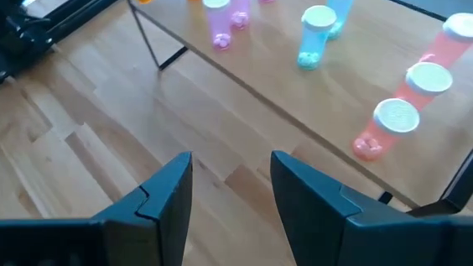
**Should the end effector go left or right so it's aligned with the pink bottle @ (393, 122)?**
right

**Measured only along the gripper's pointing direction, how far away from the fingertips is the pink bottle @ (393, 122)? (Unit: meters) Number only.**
0.072

